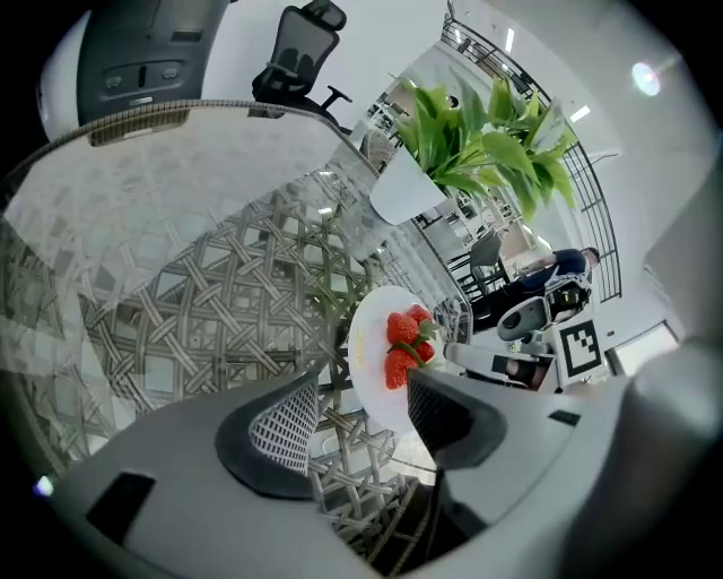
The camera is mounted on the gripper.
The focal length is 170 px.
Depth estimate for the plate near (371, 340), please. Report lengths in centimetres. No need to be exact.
15 cm
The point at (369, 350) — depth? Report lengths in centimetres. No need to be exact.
14 cm
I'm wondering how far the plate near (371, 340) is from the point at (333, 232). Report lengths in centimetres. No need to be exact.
13 cm
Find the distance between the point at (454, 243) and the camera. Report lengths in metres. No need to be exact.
3.15 m
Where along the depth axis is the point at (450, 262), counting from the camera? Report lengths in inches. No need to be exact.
98 in
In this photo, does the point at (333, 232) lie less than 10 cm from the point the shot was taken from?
No
